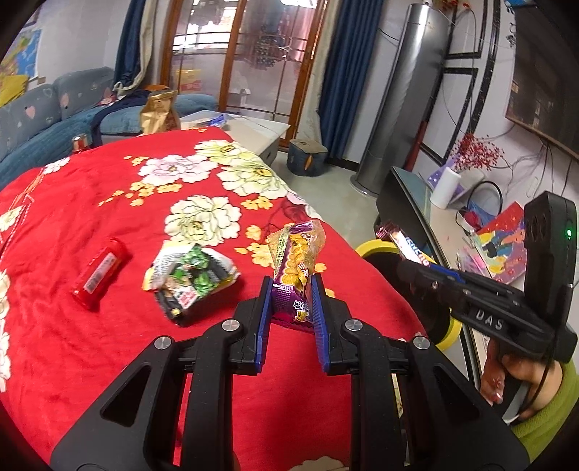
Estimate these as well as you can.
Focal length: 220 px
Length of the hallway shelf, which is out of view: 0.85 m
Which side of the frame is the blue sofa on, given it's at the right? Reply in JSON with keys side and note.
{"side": "left", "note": "the blue sofa is at the left of the frame, not the right"}
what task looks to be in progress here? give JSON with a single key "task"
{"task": "picking up or placing small packaged items on a table with a gripper"}
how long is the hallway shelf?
The hallway shelf is 0.85 m long.
The surface at 421,254 and the surface at 124,128: which is further from the camera? Reply in plain English.
The farther one is the surface at 124,128.
Is the distance from the camera to the surface at 287,170 greater than the distance to the surface at 190,307? Reply YES or NO.
YES
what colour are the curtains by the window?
dark blue
